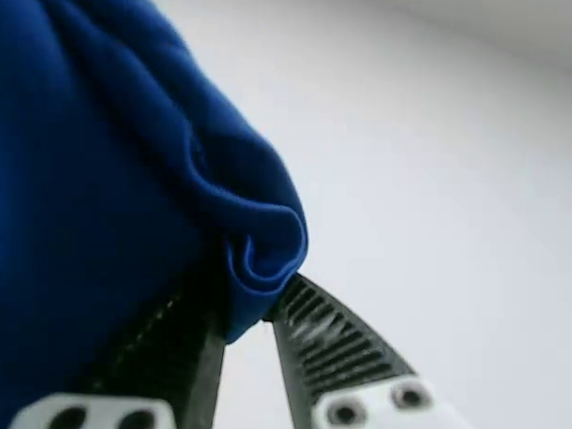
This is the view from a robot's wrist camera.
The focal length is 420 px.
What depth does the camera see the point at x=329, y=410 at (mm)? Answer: around 77 millimetres
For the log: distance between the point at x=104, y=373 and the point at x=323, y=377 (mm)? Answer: around 45 millimetres
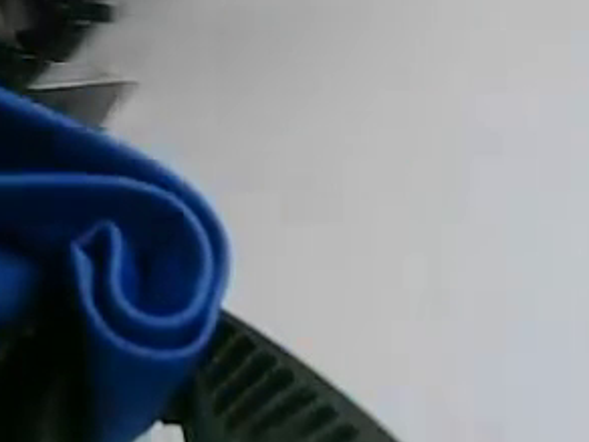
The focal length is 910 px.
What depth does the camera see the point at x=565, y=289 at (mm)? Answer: around 827 millimetres
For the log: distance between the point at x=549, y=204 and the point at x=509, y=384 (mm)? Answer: around 230 millimetres
